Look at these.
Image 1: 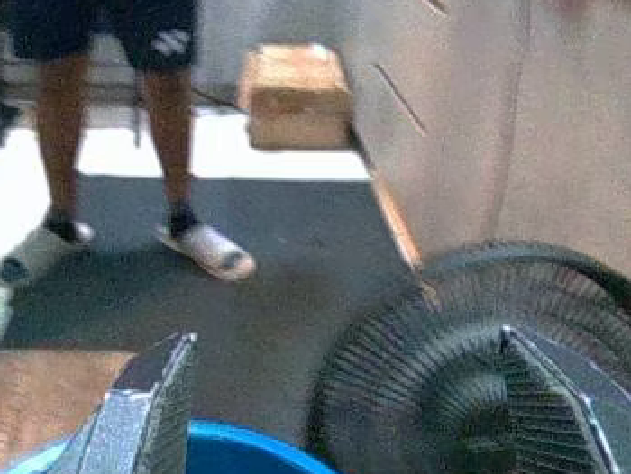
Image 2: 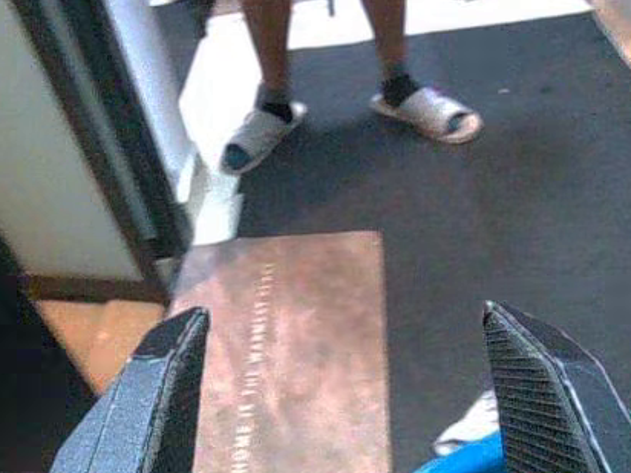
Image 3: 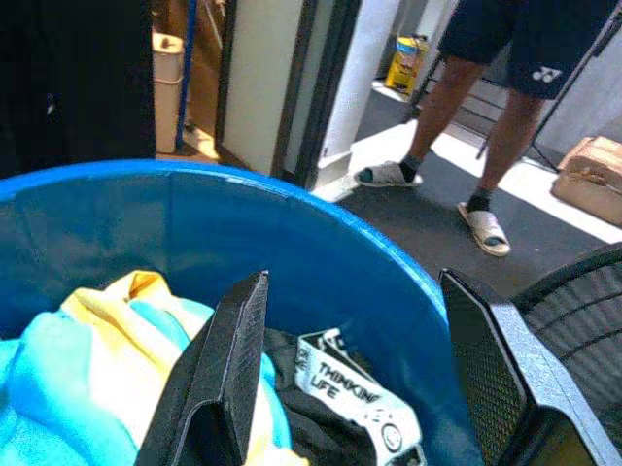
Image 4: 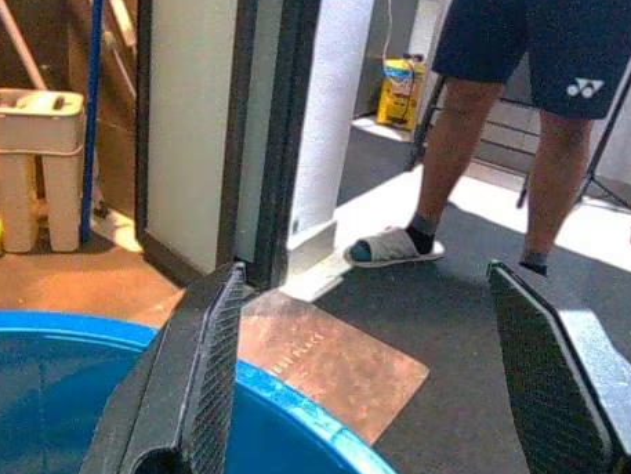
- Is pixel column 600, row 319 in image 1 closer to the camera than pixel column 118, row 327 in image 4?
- nope
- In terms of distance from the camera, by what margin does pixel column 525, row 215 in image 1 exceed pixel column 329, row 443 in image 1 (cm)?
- around 52.6 centimetres
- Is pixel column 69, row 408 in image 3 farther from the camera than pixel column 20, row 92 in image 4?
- nope
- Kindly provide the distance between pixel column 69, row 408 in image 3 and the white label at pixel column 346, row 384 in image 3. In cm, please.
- around 16.2 centimetres
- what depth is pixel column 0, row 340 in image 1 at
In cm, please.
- around 132.8 centimetres
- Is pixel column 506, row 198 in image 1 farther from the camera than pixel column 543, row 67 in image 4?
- yep
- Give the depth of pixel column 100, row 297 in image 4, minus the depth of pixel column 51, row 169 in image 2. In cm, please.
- 17.9 centimetres
